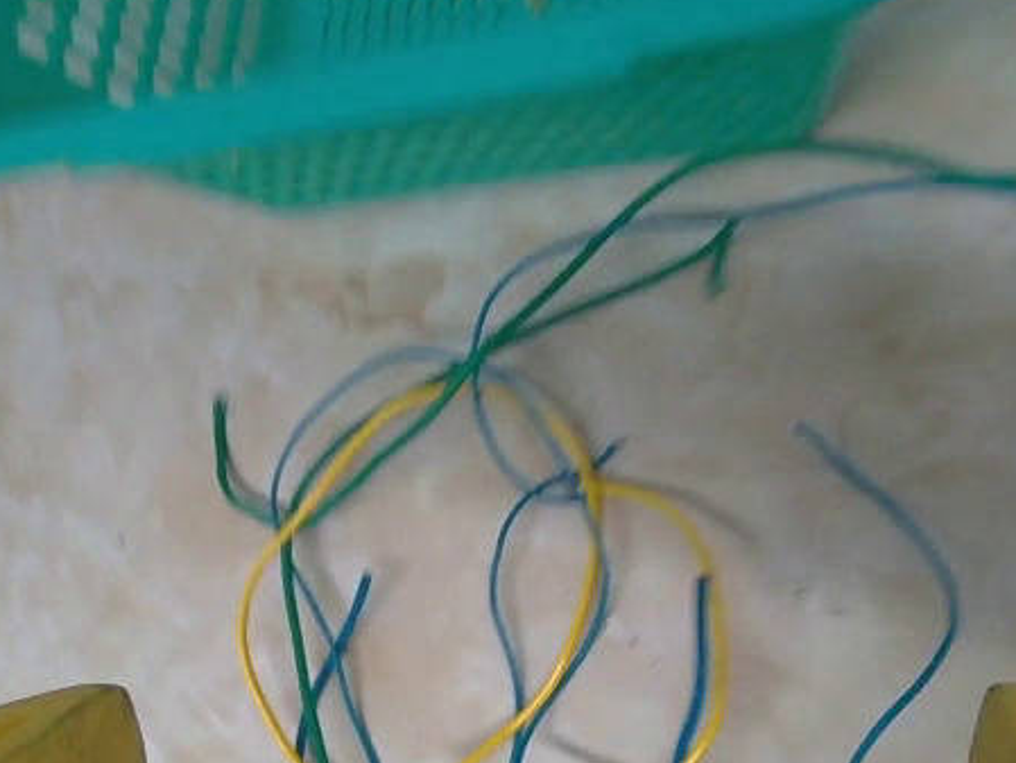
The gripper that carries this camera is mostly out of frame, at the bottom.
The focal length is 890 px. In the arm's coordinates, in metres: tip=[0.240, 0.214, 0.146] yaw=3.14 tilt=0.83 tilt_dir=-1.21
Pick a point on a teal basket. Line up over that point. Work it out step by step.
Teal basket: pixel (465, 3)
Going straight down, the gripper lands at: (762, 698)
Gap right in the image ≈ -0.084 m
Gap up in the image ≈ 0.230 m
Image right, in the arm's axes = (cos(yaw), sin(yaw)) = (cos(3.14), sin(3.14)) = (-1.000, 0.002)
Image up, in the arm's axes = (-sin(yaw), cos(yaw)) = (-0.002, -1.000)
Move = gap right · image right + gap up · image up = -0.084 · (-1.000, 0.002) + 0.230 · (-0.002, -1.000) = (0.084, -0.230) m
Goal = tip + move = (0.240, 0.214) + (0.084, -0.230) = (0.324, -0.016) m
Distance to move = √(0.084² + (-0.230)²) = 0.245 m
Already lined up (within 0.02 m)? 0.245 ≥ 0.02, so no
